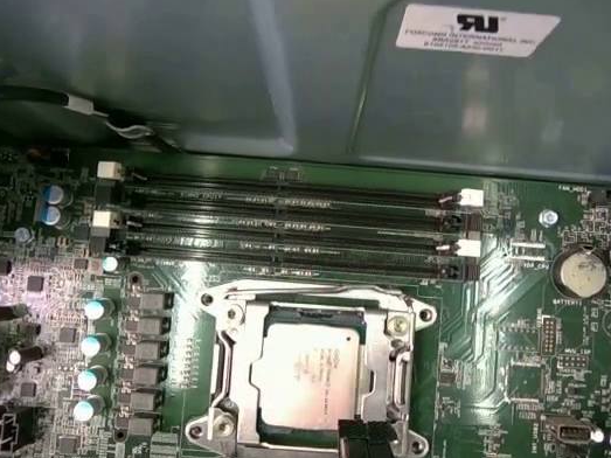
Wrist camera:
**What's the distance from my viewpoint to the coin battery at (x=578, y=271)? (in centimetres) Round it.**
It's roughly 20 centimetres from the lens.

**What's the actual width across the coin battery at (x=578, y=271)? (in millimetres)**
Looks like 24 millimetres.

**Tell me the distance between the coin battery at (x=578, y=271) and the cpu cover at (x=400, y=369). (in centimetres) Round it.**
Estimated: 9 centimetres.

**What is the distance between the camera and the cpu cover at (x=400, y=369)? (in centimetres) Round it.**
I'd say 19 centimetres.

